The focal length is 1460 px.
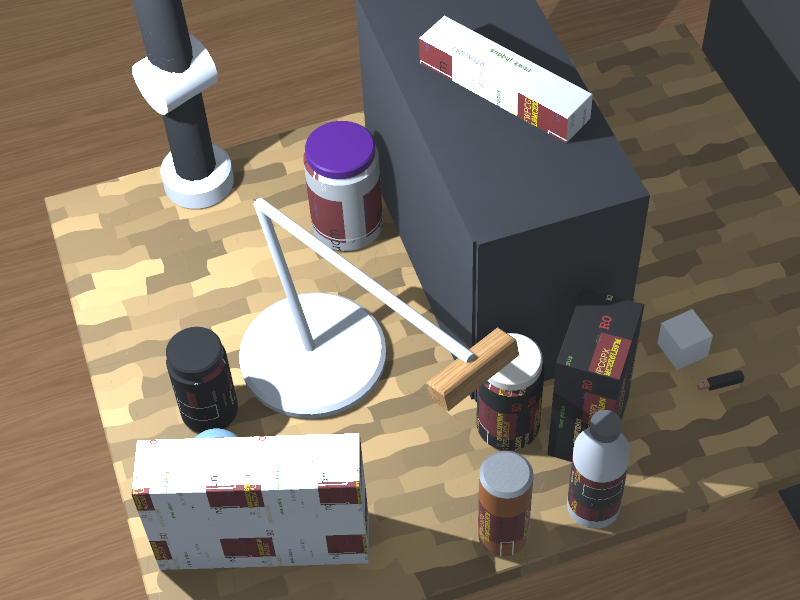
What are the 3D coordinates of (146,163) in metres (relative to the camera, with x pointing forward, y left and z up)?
(2.686, 0.467, 0.252)

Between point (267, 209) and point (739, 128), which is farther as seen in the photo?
point (739, 128)

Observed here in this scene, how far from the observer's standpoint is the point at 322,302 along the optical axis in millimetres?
1694

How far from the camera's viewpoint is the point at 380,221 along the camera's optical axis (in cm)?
175.5

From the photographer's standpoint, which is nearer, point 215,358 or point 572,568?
point 215,358

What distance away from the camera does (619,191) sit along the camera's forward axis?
1.433 metres

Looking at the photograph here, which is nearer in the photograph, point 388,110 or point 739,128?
point 388,110

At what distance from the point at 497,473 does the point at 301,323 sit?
32.3 centimetres

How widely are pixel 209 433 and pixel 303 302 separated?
225mm

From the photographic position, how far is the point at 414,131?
1.517m

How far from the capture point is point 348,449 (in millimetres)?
1408

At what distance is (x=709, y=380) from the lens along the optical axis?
1.619 m

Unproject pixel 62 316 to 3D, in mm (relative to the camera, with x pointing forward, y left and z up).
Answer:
(2486, 576, -28)

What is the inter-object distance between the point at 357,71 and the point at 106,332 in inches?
48.57

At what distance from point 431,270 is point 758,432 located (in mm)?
401

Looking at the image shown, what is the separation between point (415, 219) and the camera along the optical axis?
1.646m

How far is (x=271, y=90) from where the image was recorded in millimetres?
2786
